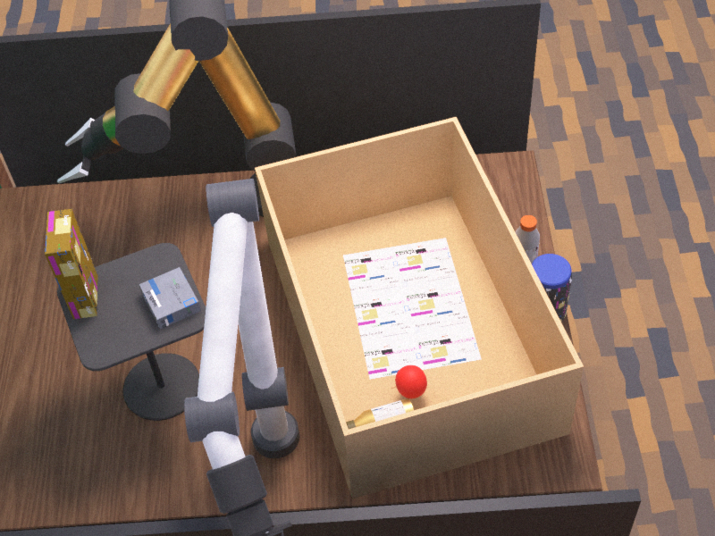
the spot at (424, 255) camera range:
2.20 metres
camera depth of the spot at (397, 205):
2.27 metres
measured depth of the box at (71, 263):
1.72 metres
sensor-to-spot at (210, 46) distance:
1.92 metres
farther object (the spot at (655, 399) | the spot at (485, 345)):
the spot at (655, 399)
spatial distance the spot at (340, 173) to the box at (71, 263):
0.62 metres
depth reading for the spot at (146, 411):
2.01 metres
